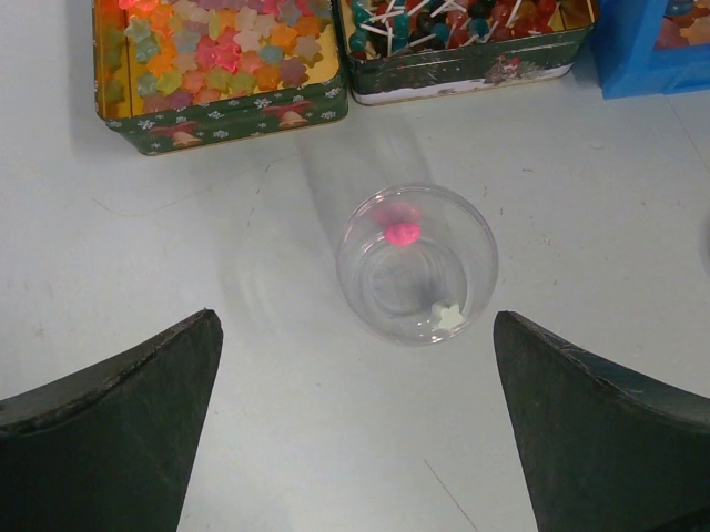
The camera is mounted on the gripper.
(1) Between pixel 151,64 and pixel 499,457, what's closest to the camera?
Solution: Pixel 499,457 is the nearer one.
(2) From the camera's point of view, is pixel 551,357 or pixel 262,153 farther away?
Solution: Pixel 262,153 is the farther one.
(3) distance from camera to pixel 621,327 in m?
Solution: Depth: 0.323 m.
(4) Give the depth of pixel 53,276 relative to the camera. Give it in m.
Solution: The depth is 0.362 m.
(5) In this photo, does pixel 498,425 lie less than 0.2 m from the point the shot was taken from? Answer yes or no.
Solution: no
